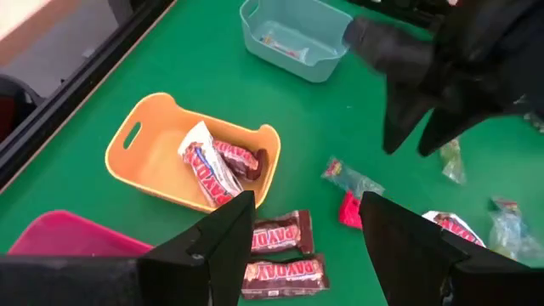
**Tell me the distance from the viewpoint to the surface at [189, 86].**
14.7 inches.

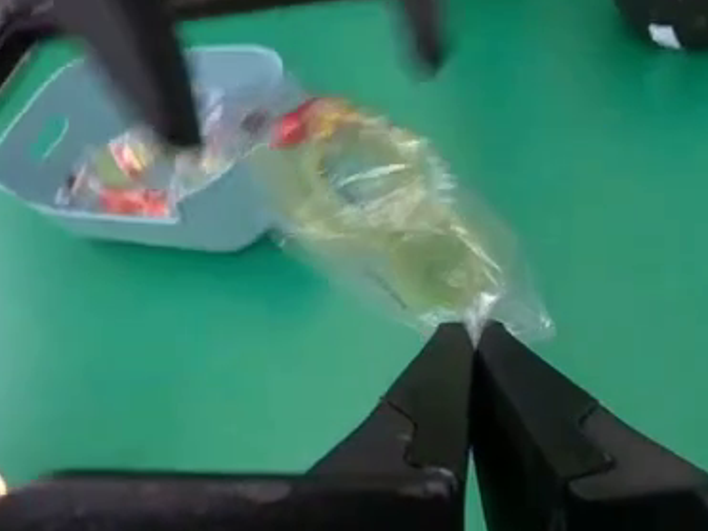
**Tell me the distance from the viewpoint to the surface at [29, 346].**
13.2 inches.

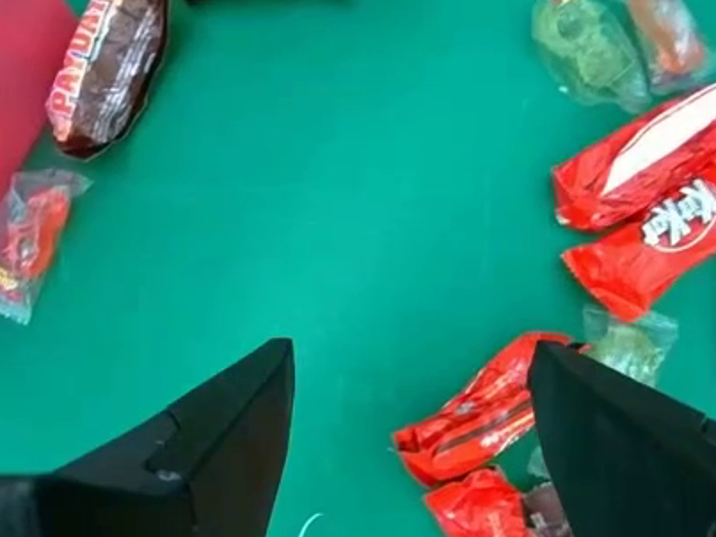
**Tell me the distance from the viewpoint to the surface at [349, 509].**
9.5 inches.

